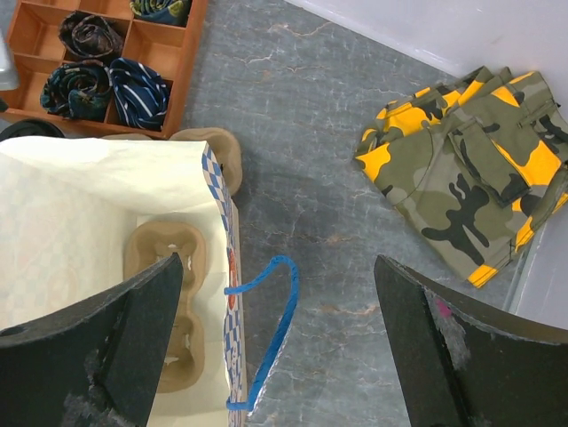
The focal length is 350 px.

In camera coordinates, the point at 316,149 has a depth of 53.9 cm.
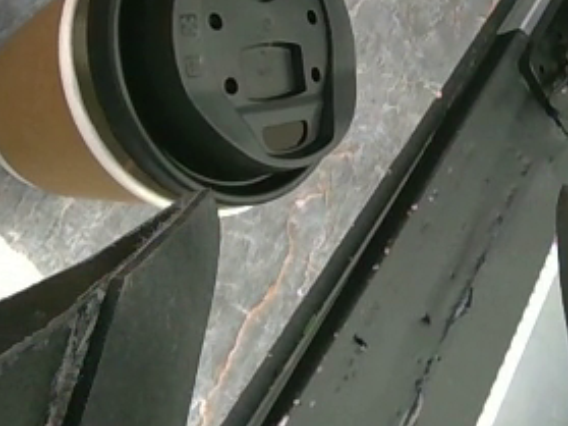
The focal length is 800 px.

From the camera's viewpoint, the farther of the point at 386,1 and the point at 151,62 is the point at 386,1.
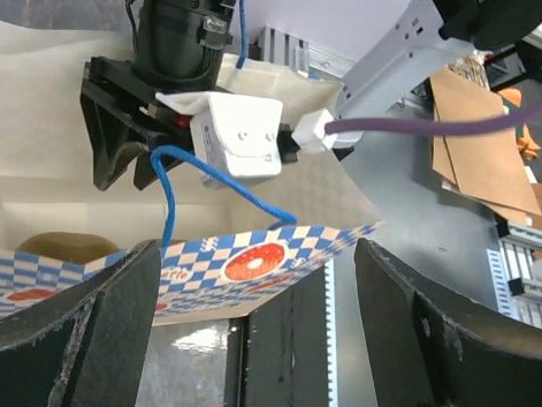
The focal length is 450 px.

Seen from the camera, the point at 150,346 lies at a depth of 50.2 cm.
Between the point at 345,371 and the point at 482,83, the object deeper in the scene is the point at 482,83.
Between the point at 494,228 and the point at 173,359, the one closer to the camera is the point at 173,359.
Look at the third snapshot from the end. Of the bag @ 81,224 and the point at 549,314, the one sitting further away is the point at 549,314.
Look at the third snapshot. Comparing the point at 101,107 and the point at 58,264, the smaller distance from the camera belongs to the point at 58,264.
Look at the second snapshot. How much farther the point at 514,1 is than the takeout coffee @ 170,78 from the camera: 32.3 cm.
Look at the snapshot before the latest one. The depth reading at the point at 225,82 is 21.0 cm.
